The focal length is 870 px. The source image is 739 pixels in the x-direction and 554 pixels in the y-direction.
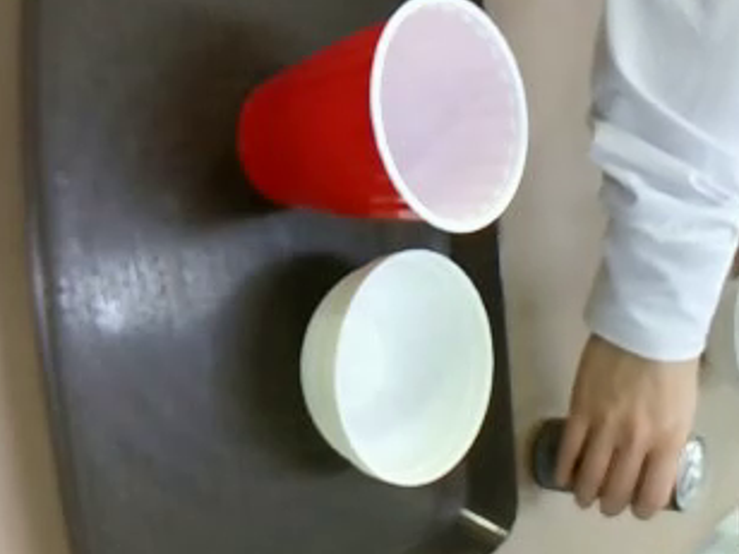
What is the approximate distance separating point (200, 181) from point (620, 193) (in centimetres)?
23.0

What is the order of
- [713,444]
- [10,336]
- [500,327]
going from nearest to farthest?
[10,336] → [500,327] → [713,444]

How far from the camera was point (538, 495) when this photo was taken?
0.599 meters

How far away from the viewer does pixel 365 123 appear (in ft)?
1.094

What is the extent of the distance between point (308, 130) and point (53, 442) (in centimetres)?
16.9

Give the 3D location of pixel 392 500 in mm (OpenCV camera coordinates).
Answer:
(11, 129, 494)

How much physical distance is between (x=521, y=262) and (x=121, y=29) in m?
0.323

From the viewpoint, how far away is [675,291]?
477mm

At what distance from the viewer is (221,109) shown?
418 mm

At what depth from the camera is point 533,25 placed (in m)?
0.611

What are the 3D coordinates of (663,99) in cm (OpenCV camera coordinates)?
(15.7, -9.7, 44.4)

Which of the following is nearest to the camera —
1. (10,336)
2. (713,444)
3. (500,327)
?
(10,336)

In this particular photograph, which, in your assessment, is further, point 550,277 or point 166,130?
point 550,277

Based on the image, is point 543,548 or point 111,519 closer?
point 111,519

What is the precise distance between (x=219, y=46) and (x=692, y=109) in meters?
0.251

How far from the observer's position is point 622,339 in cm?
50.2

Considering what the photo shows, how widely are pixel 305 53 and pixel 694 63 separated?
20.9 centimetres

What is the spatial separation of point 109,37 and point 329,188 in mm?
123

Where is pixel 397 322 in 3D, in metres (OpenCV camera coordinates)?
(0.013, 0.023, 0.432)

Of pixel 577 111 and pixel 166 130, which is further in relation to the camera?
pixel 577 111

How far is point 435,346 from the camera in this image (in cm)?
44.1

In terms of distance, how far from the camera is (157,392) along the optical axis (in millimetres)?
392

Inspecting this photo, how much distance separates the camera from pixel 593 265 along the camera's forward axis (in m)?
0.663
